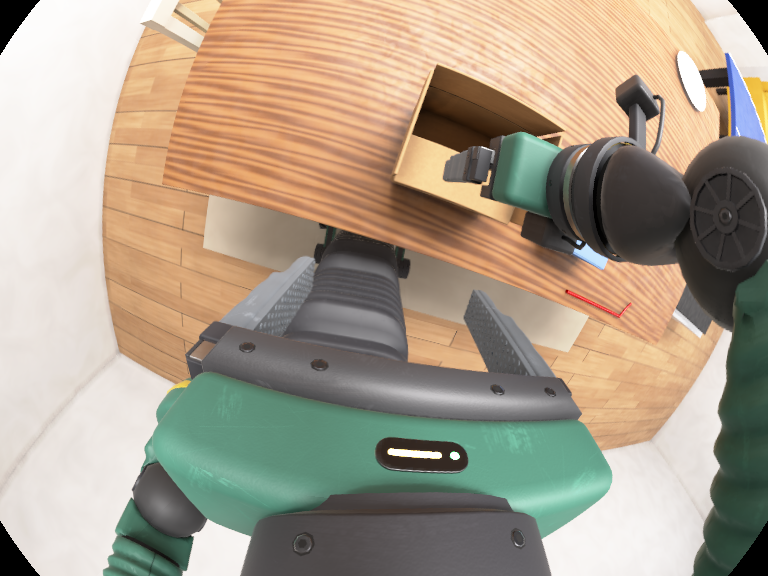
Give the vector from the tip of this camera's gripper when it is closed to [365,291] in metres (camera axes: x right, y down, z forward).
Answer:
(-0.050, 0.007, 0.460)

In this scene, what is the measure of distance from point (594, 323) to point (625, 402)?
1.672 meters

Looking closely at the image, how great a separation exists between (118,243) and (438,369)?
93.78 inches

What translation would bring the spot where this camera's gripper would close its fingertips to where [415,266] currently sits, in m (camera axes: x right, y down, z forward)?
(0.161, -0.115, 1.236)

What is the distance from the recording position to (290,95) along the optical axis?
0.458 metres

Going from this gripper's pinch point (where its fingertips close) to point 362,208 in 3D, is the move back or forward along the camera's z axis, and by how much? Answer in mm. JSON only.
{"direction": "forward", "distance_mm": 375}

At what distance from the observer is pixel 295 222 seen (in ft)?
4.339

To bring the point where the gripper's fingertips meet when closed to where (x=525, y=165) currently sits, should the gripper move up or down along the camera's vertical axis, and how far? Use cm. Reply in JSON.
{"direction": "up", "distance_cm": 7.3}

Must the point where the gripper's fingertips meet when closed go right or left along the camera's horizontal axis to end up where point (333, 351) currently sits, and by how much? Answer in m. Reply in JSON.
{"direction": "left", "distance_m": 0.020}

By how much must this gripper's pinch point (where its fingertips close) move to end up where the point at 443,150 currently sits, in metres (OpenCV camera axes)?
(0.091, -0.225, 0.209)

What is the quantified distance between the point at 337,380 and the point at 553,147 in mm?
173

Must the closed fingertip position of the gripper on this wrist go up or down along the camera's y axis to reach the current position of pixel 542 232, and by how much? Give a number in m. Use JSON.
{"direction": "up", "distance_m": 0.039}

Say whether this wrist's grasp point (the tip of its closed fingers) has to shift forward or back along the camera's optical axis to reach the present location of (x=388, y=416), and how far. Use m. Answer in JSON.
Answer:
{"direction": "back", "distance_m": 0.131}

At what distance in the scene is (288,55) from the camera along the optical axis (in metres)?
0.418

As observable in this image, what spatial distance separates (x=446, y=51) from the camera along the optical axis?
1.384 feet

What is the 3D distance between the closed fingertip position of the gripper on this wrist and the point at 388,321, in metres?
0.411

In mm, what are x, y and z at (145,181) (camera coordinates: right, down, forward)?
(-1545, -690, 1172)

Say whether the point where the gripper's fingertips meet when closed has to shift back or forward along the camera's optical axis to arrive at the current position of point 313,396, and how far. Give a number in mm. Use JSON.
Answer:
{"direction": "back", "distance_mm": 128}

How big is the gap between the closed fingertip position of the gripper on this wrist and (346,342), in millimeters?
403

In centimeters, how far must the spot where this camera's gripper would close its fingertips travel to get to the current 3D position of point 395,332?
41.8
